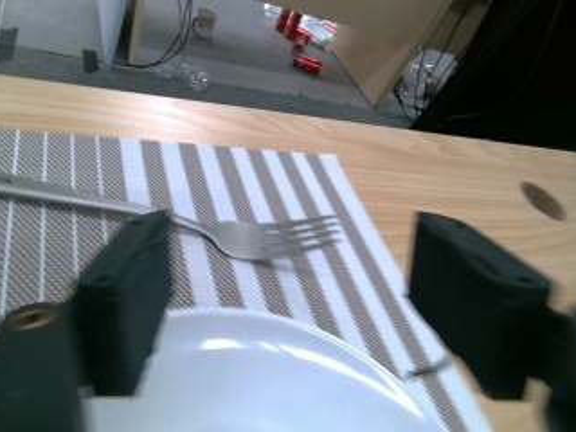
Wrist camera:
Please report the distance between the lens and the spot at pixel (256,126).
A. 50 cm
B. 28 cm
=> B. 28 cm
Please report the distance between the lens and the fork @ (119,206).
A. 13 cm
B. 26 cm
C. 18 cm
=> C. 18 cm
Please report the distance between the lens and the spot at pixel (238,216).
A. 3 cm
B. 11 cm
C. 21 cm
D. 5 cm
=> C. 21 cm
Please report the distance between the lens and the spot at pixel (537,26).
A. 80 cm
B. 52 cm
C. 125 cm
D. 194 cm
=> C. 125 cm
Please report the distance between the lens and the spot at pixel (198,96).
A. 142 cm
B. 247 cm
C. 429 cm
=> A. 142 cm
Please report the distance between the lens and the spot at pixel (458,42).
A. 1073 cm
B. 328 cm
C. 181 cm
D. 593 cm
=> C. 181 cm
